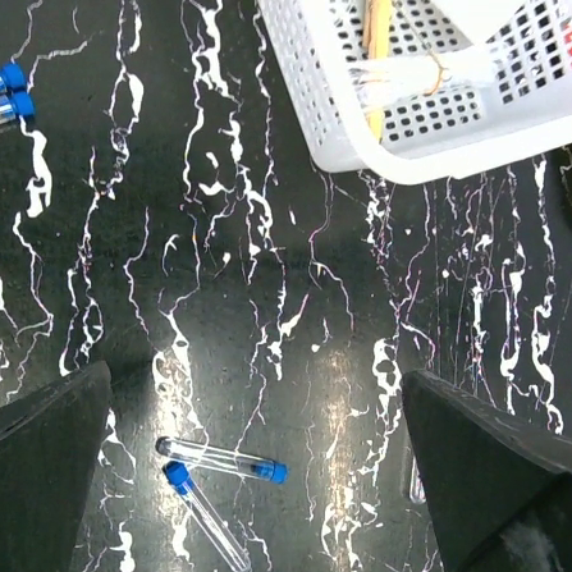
**Question:** If the photo were mistakenly rotated 180 degrees and then flipped left-to-right, which side of centre would the blue cap at x=21, y=101 be on, left or right?
**Answer:** Left.

**Question:** If the image were mirrored left to right before planning, on which side, right or left, would the blue cap at x=21, y=101 appear?
**Answer:** Right.

